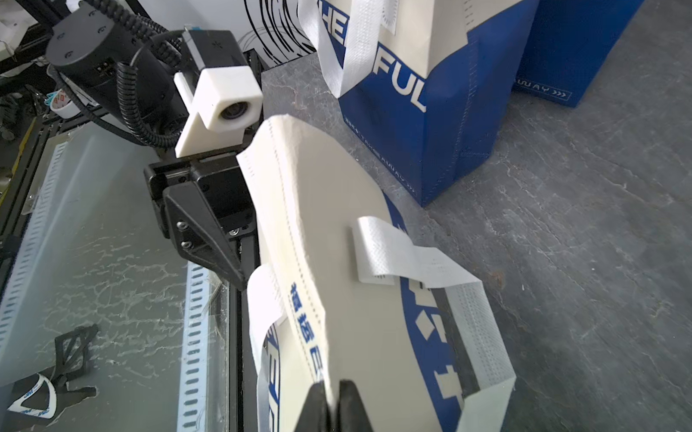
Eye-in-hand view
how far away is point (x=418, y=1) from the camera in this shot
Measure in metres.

0.194

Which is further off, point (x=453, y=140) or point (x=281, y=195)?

point (x=453, y=140)

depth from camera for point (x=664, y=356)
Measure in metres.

0.273

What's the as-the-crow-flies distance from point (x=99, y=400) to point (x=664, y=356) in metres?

0.637

